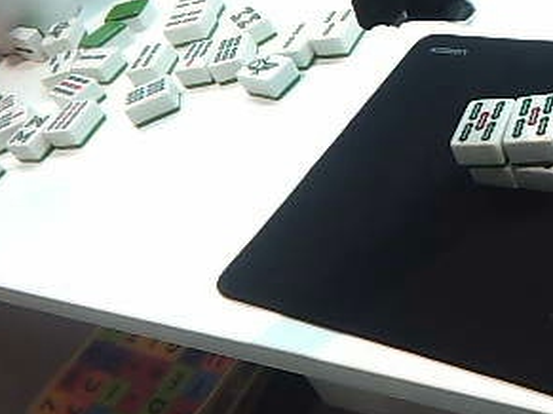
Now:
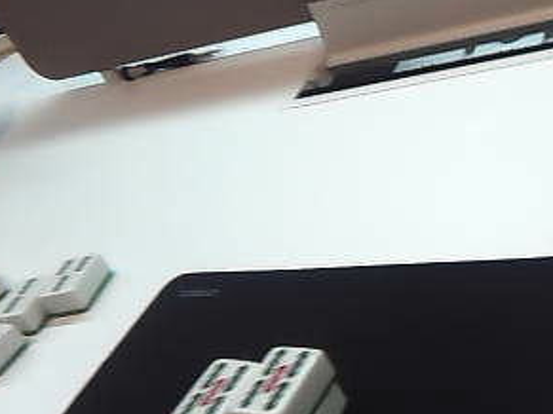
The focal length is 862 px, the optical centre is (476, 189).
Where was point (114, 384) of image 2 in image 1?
[382, 114]
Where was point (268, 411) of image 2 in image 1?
[540, 136]
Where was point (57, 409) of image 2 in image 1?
[335, 128]
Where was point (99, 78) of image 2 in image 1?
out of view
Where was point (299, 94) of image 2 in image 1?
out of view
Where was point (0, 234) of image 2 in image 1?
out of view
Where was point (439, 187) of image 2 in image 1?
out of view
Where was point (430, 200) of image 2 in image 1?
out of view
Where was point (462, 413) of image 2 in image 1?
out of view
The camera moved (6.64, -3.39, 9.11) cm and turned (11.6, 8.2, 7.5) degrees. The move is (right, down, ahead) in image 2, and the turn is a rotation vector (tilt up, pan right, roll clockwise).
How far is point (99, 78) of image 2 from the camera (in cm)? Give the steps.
In image 1: out of view, so can't triangulate
Estimated depth ≈ 108.1 cm
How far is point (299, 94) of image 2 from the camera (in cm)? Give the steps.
In image 1: out of view, so can't triangulate
Estimated depth ≈ 84.2 cm
